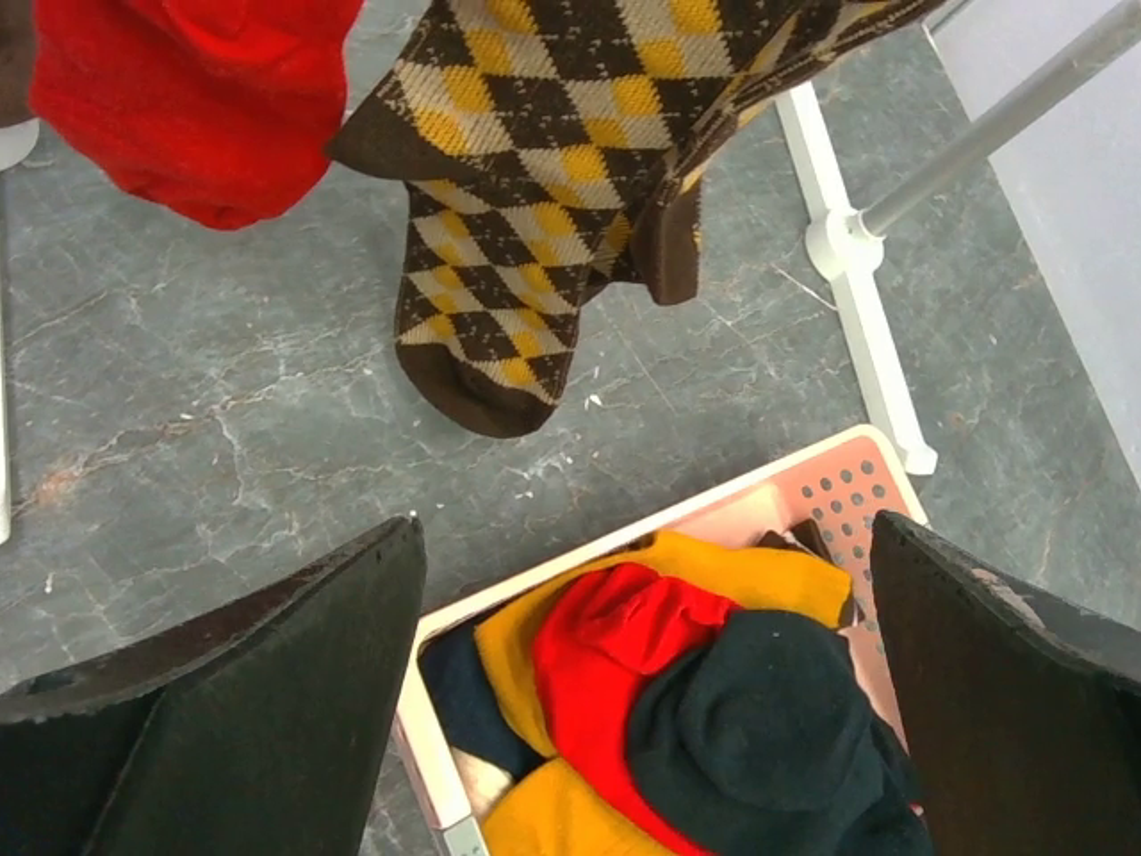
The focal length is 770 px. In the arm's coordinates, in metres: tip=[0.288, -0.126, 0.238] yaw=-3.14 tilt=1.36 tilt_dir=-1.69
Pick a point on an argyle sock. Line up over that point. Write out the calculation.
Argyle sock: at (549, 115)
Going straight down, the gripper lands at: (376, 673)
Error right in the image ≈ -0.015 m, ignoring height (the point only appears right of the landing spot because of the viewpoint)
Error up in the image ≈ 0.128 m
Image right, in the arm's axes = (cos(yaw), sin(yaw)) = (cos(-3.14), sin(-3.14)) = (-1.000, -0.002)
Image up, in the arm's axes = (-sin(yaw), cos(yaw)) = (0.002, -1.000)
Move = error right × image right + error up × image up = -0.015 × (-1.000, -0.002) + 0.128 × (0.002, -1.000) = (0.015, -0.128) m
New position = tip + move = (0.288, -0.126) + (0.015, -0.128) = (0.303, -0.254) m
Distance to move = √(0.015² + (-0.128)²) = 0.129 m
Lined up before moving (within 0.02 m)? 0.129 ≥ 0.02, so no
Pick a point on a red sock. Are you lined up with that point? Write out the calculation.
Red sock: at (188, 88)
Going straight down, the gripper lands at: (376, 673)
Error right in the image ≈ -0.106 m
Error up in the image ≈ 0.131 m
Image right, in the arm's axes = (cos(yaw), sin(yaw)) = (cos(-3.14), sin(-3.14)) = (-1.000, -0.002)
Image up, in the arm's axes = (-sin(yaw), cos(yaw)) = (0.002, -1.000)
Move = error right × image right + error up × image up = -0.106 × (-1.000, -0.002) + 0.131 × (0.002, -1.000) = (0.106, -0.131) m
New position = tip + move = (0.288, -0.126) + (0.106, -0.131) = (0.394, -0.257) m
Distance to move = √(0.106² + (-0.131)²) = 0.169 m
Lined up (within 0.02 m)? 0.169 ≥ 0.02, so no
